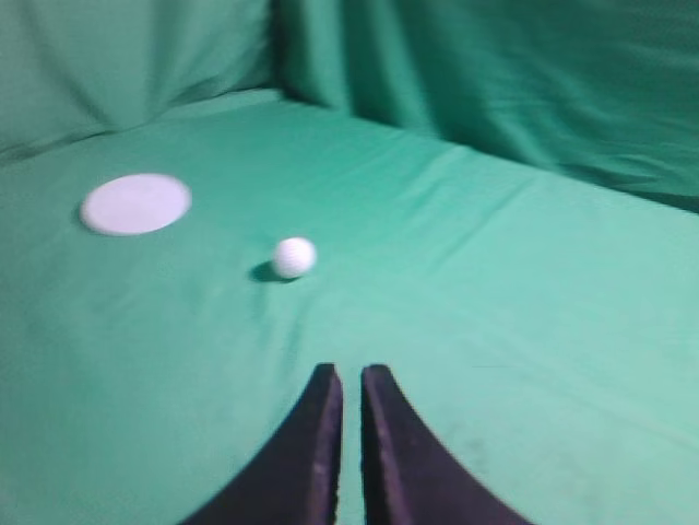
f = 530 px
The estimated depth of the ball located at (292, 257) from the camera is 53.6 centimeters.
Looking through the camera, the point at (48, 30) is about 73.9 centimeters away.
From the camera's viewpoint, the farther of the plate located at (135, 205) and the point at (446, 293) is the plate located at (135, 205).
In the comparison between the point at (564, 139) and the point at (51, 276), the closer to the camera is the point at (51, 276).
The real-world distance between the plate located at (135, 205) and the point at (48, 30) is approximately 29.1 centimeters.
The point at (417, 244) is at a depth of 60.4 centimeters.
